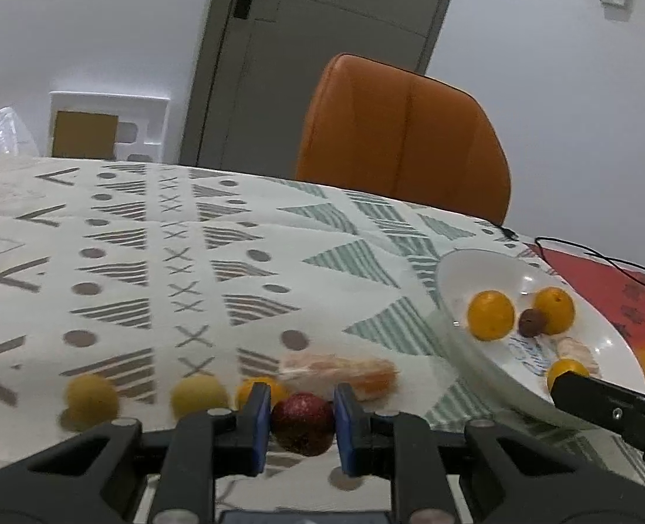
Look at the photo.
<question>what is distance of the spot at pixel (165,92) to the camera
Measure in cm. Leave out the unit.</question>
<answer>145.0</answer>
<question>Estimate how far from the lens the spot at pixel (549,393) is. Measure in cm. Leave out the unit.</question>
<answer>28.3</answer>
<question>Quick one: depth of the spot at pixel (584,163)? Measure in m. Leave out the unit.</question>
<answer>0.974</answer>
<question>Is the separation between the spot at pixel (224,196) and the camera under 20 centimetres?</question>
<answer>no</answer>
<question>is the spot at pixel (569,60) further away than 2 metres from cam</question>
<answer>no</answer>
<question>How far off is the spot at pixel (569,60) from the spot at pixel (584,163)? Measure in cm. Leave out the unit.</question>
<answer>31.3</answer>
